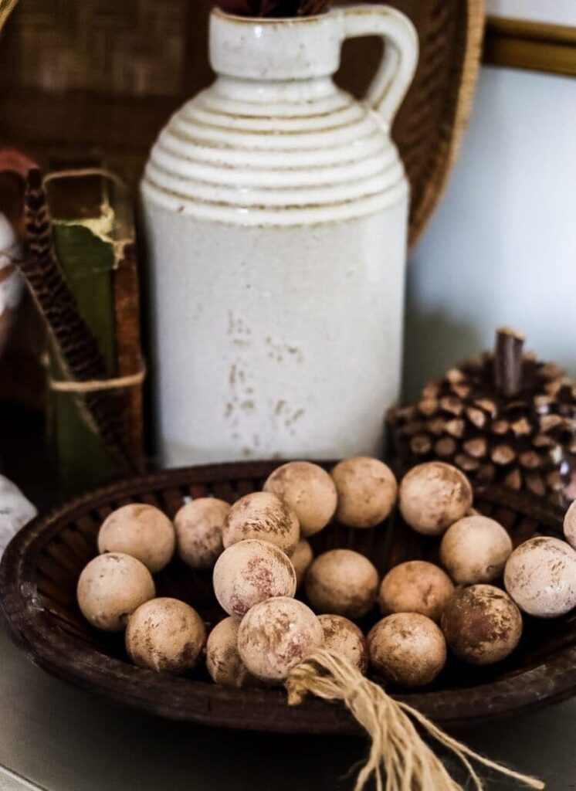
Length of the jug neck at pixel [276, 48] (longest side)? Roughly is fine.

It measures roughly 3 inches.

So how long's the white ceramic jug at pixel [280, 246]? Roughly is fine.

It's about 10 inches long.

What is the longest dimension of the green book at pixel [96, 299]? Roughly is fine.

7 inches, roughly.

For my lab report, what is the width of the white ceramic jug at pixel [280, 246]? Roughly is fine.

Approximately 6 inches.

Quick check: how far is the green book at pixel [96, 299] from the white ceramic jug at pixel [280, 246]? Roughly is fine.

My estimate is 5 inches.

